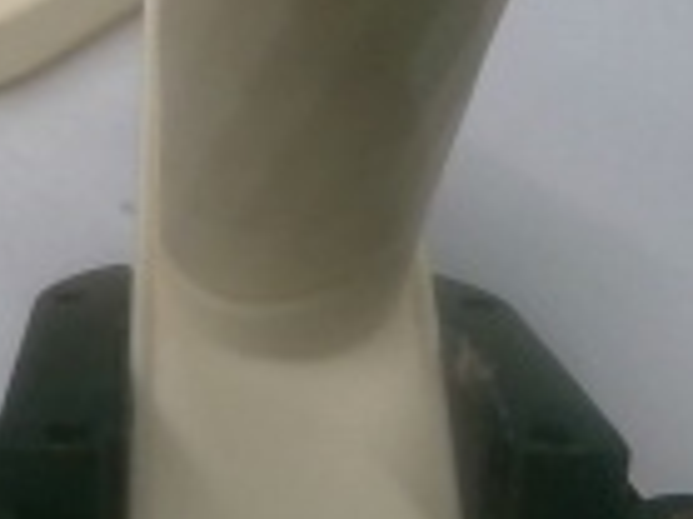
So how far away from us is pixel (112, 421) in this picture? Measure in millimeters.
approx. 81 millimeters
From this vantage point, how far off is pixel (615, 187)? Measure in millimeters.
approx. 209 millimeters
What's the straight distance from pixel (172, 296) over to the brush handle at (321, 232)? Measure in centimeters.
approx. 1.6 centimeters
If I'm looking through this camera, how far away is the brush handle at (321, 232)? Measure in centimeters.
approx. 9.3 centimeters
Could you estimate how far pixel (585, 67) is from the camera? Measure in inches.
approx. 9.0 inches
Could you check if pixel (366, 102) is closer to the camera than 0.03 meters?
nope
